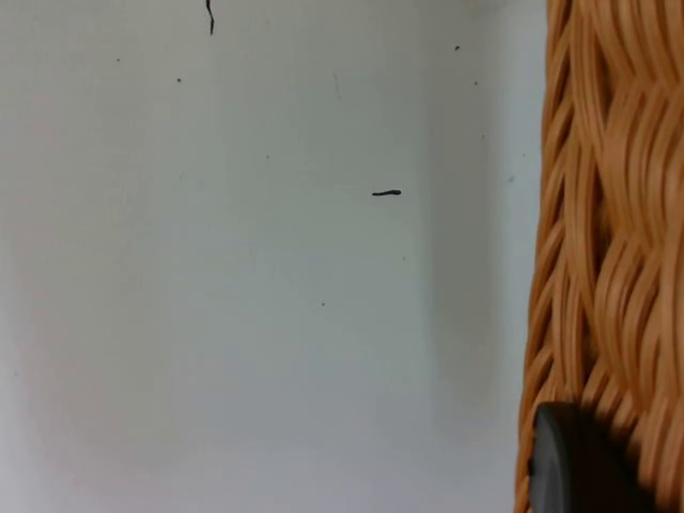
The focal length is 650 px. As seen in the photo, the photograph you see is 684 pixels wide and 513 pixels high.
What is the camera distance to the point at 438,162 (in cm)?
30.4

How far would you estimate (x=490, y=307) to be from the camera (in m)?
0.325

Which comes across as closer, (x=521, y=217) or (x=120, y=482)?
(x=120, y=482)

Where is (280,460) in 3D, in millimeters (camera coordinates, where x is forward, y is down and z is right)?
(293, 86, -29)

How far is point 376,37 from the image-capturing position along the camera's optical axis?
275mm

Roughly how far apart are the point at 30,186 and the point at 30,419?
0.285 feet

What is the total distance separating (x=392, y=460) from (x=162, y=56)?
20.7cm

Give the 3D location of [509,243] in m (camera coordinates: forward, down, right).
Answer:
(0.327, -0.012, 0.081)

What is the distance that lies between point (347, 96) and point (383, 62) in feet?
0.072

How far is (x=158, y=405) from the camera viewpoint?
0.267 m

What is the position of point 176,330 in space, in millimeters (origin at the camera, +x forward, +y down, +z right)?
(265, 26, -68)

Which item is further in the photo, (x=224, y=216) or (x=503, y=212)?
(x=503, y=212)

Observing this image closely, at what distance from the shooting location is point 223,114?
0.843 feet

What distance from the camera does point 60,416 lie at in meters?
0.252

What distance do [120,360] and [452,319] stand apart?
0.498 feet

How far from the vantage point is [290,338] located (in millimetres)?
284

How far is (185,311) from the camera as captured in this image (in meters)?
0.265

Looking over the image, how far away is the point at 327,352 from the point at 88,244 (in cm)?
11.0

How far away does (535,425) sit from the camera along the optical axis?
0.421ft

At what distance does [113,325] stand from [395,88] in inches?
6.00
